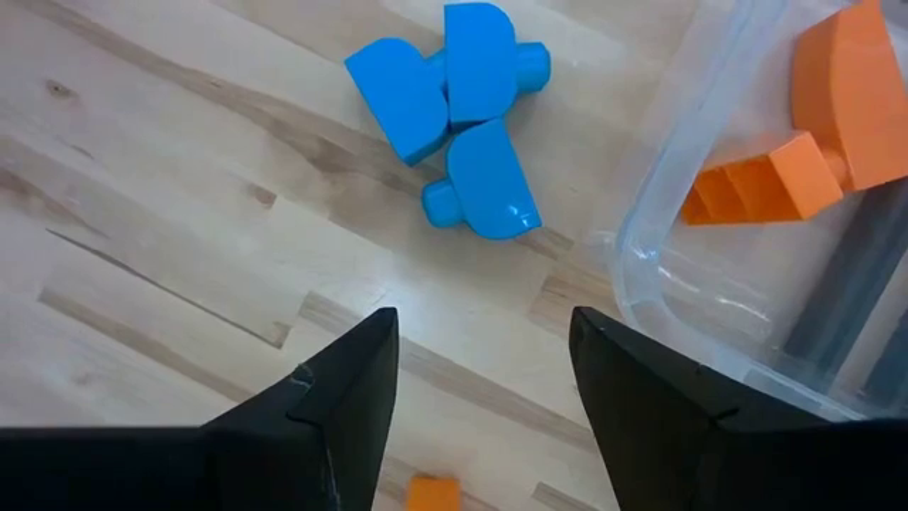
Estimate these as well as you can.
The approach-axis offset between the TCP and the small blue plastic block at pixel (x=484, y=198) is 152 mm.
